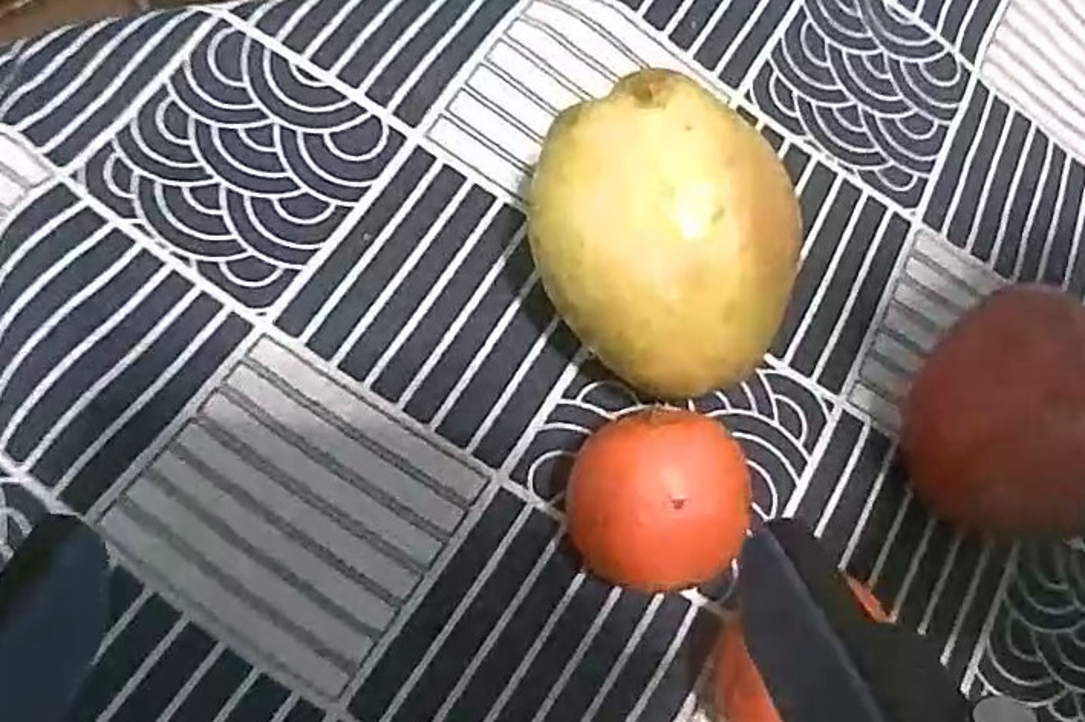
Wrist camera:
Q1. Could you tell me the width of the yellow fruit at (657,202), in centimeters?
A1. ~6.6 cm

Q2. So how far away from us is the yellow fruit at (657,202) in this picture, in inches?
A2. ~8.2 in

